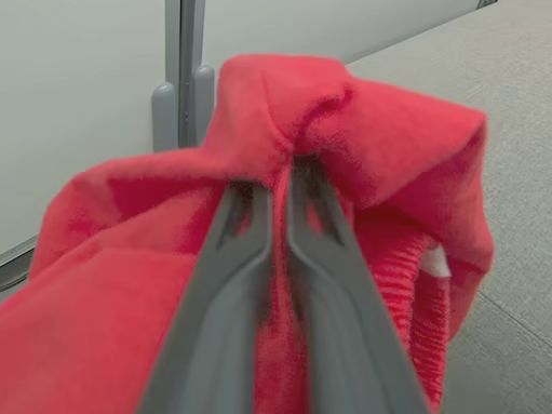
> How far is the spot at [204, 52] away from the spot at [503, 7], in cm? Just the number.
50.8
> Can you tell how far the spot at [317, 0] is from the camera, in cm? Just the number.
90.4
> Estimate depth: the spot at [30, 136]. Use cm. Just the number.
63.6
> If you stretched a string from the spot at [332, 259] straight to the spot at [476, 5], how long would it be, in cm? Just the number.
161.9
